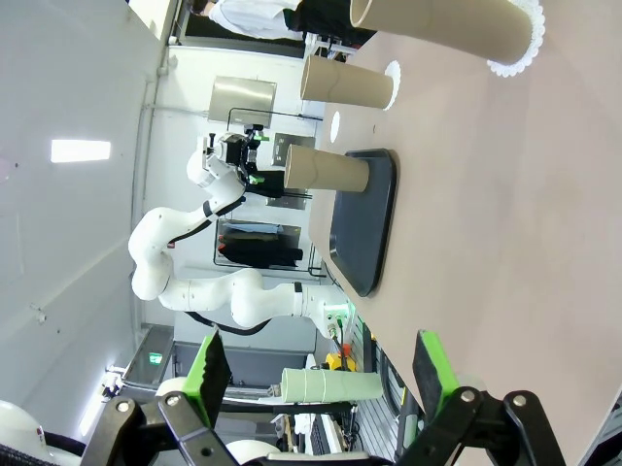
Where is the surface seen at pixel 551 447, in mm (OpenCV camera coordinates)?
(61, 53, 65)

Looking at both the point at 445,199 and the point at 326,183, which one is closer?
the point at 445,199

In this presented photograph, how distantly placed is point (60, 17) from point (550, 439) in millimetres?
3017

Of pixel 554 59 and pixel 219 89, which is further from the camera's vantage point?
pixel 219 89

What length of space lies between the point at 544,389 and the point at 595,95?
224mm

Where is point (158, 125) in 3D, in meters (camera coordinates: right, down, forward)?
(-2.124, -1.568, 4.269)

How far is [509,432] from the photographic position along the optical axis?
81mm

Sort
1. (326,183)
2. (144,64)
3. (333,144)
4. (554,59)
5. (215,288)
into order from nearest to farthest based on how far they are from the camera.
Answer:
(554,59) → (326,183) → (333,144) → (215,288) → (144,64)

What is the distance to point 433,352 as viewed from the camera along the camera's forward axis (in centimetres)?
11.4

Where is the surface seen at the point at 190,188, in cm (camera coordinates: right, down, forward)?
(-164.8, -69.6, 441.2)

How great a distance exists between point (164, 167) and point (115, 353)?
97.62 inches

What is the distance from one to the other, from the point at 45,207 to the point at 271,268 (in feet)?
9.375

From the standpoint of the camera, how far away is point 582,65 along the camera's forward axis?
0.190 m

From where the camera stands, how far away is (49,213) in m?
2.155

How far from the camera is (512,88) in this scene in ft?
0.910

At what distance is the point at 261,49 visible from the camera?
173.24 inches

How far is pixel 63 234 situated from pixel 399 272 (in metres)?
2.947

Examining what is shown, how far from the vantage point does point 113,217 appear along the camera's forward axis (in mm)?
3511

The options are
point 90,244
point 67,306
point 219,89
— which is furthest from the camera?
point 219,89

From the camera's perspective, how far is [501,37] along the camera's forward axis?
0.243 m

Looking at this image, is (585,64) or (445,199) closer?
(585,64)

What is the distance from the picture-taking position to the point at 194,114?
4.315m

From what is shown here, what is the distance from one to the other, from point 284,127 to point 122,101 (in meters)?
2.092
